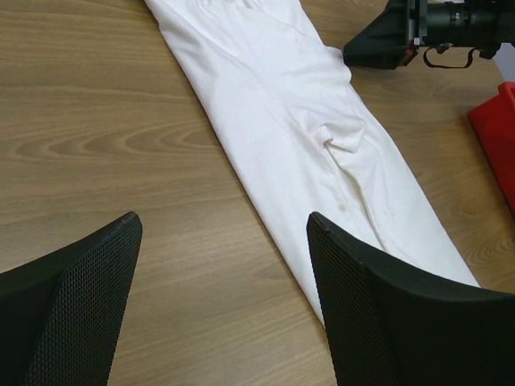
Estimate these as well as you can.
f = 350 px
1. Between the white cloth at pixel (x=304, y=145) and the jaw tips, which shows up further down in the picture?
the jaw tips
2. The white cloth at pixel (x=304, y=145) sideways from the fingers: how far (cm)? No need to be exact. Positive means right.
8
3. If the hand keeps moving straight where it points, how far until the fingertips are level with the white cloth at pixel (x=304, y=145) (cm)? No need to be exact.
21
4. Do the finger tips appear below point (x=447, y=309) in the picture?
no
